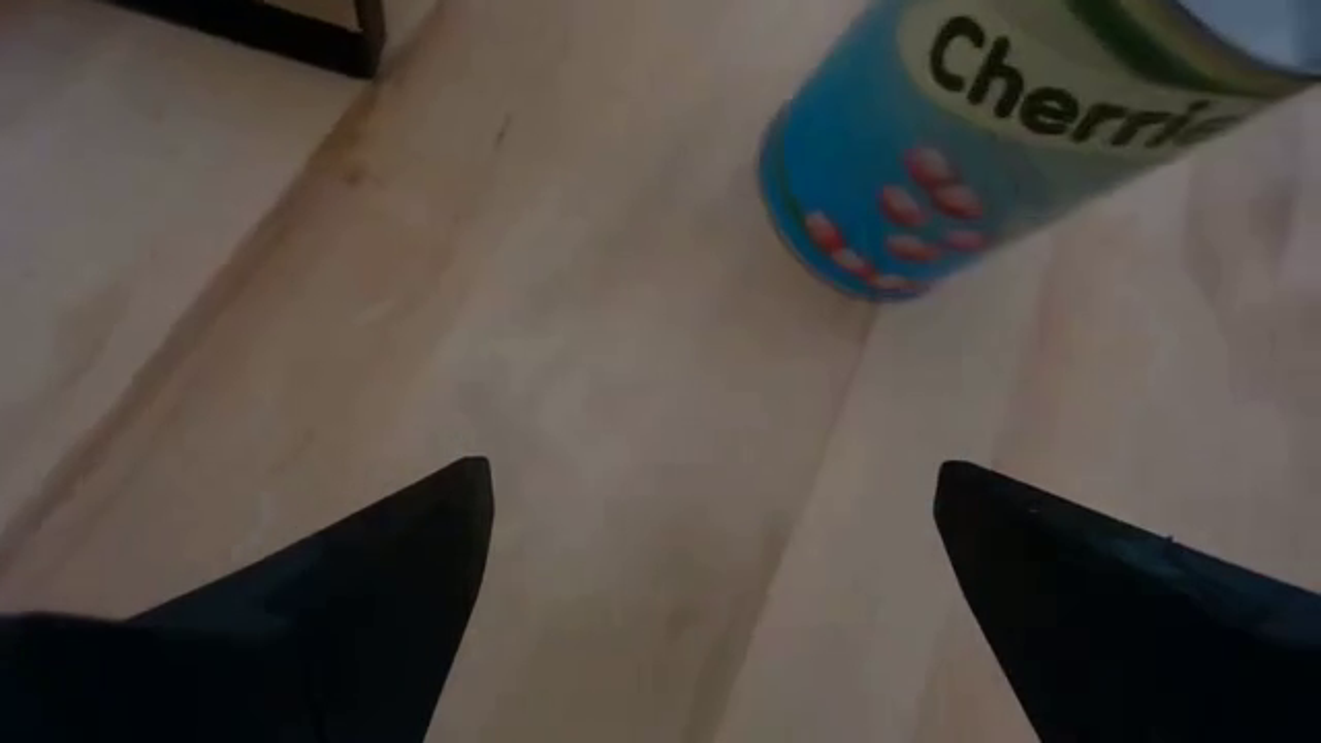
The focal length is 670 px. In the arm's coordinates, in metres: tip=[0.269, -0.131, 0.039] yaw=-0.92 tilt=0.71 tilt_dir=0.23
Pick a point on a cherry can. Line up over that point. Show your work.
Cherry can: at (971, 135)
Spot straight below the gripper: (643, 517)
Offset right in the image ~ 0.039 m
Offset up in the image ~ 0.062 m
Image right, in the arm's axes = (cos(yaw), sin(yaw)) = (cos(-0.92), sin(-0.92)) = (0.606, -0.796)
Image up, in the arm's axes = (-sin(yaw), cos(yaw)) = (0.796, 0.606)
Move = offset right * image right + offset up * image up = 0.039 * (0.606, -0.796) + 0.062 * (0.796, 0.606) = (0.073, 0.007) m
Target = tip + move = (0.269, -0.131) + (0.073, 0.007) = (0.342, -0.124) m
Length of the move = sqrt(0.073**2 + 0.007**2) = 0.073 m
Lined up before moving (within 0.02 m)? 0.073 >= 0.02, so no
